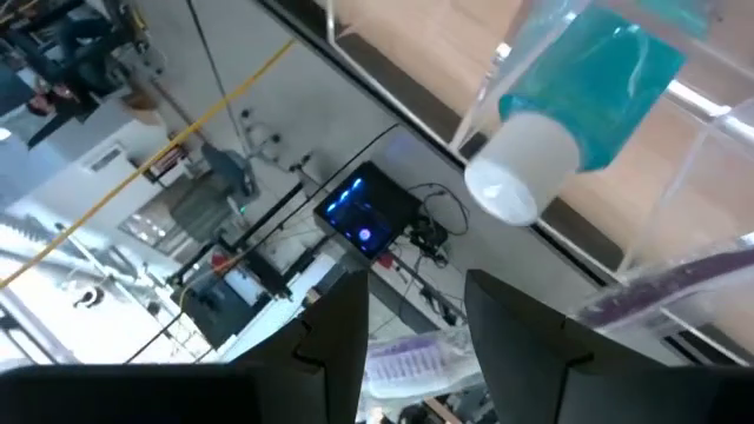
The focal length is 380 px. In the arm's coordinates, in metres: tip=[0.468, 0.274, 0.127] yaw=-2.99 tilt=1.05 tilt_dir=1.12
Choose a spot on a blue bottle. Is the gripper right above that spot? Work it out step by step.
Blue bottle: pixel (577, 104)
Where the gripper would land: (621, 63)
Offset right in the image ≈ 0.002 m
Offset up in the image ≈ 0.023 m, ignoring height (the point only appears below the landing spot because of the viewpoint)
Image right, in the arm's axes = (cos(yaw), sin(yaw)) = (cos(-2.99), sin(-2.99)) = (-0.989, -0.151)
Image up, in the arm's axes = (-sin(yaw), cos(yaw)) = (0.151, -0.989)
Move = offset right × image right + offset up × image up = 0.002 × (-0.989, -0.151) + 0.023 × (0.151, -0.989) = (0.001, -0.023) m
Goal = tip + move = (0.468, 0.274) + (0.001, -0.023) = (0.469, 0.251) m
Distance to move = √(0.001² + (-0.023)²) = 0.023 m
Lined up (within 0.02 m)? 0.023 ≥ 0.02, so no
